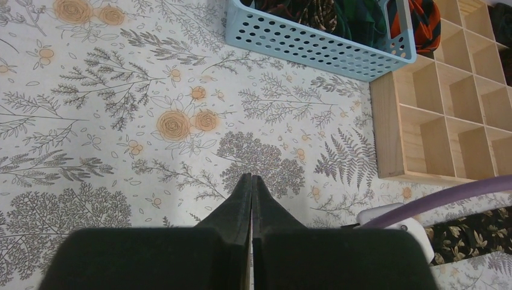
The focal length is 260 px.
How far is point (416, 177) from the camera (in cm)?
39.8
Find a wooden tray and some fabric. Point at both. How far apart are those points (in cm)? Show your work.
Wooden tray: at (441, 101), depth ≈ 45.0 cm
Fabric: at (473, 235), depth ≈ 44.4 cm
Gap in the image plane ≈ 23.9 cm
Depth gap = 45.0 − 44.4 = 0.6 cm
Straight-line distance = √(gap in the image plane² + depth gap²) = √(23.9² + 0.6²) = 23.9 cm
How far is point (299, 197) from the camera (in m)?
0.359
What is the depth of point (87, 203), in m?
0.266
